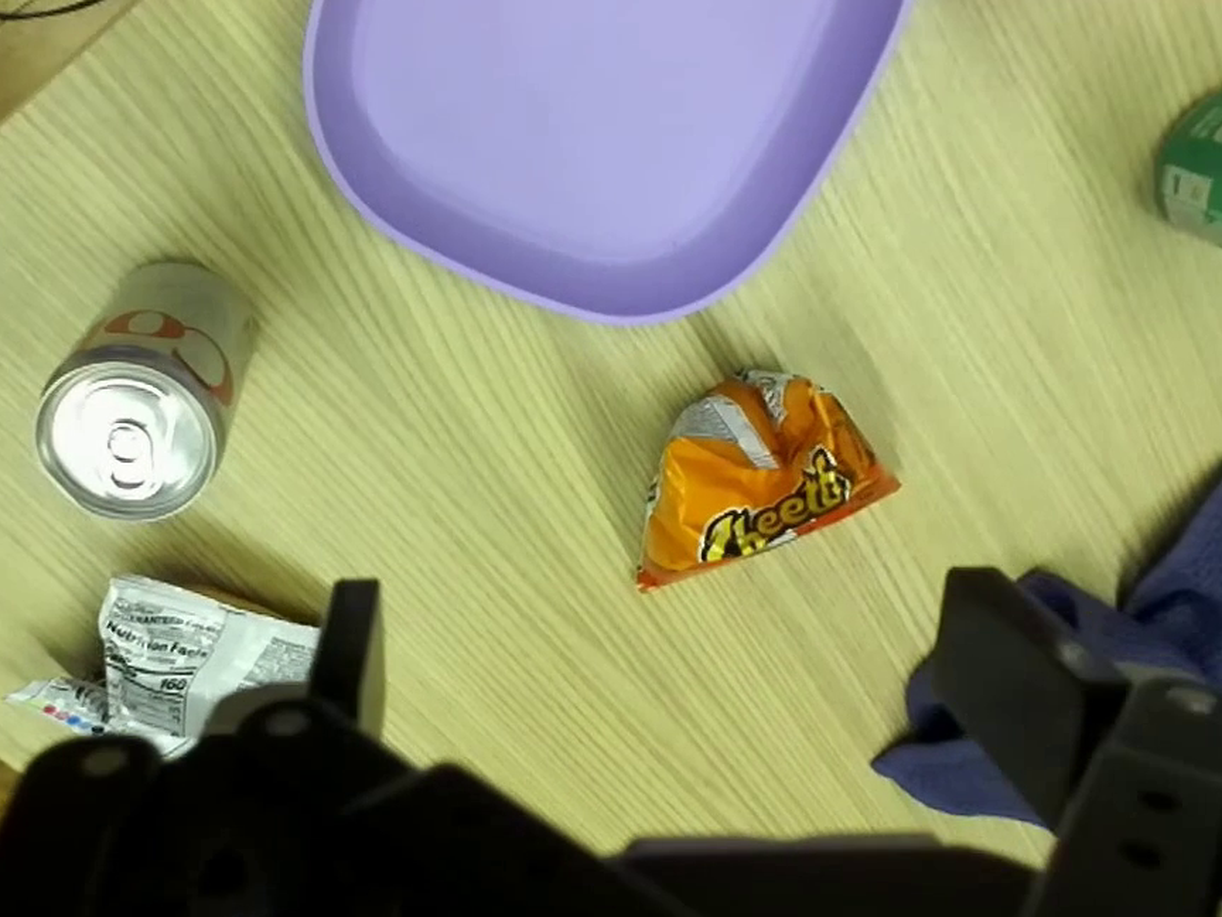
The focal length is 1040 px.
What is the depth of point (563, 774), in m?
0.529
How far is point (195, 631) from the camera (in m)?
0.438
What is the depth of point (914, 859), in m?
0.096
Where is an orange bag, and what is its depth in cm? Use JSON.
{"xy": [754, 481], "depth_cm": 37.3}
